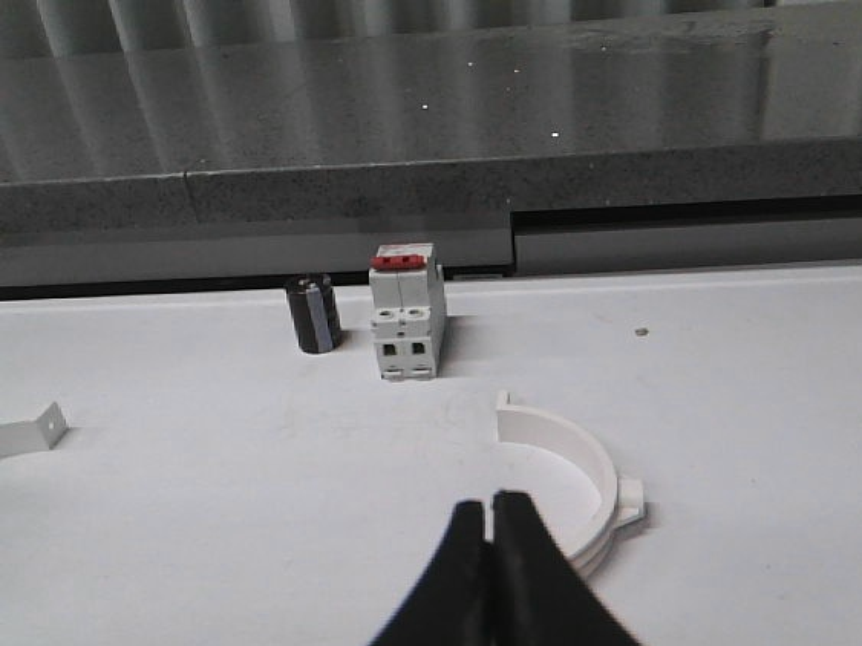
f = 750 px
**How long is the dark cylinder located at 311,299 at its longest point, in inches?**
2.1

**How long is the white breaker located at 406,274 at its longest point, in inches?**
3.3

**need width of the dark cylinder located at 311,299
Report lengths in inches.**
1.1

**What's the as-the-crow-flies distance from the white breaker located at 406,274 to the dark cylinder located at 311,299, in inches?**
3.0

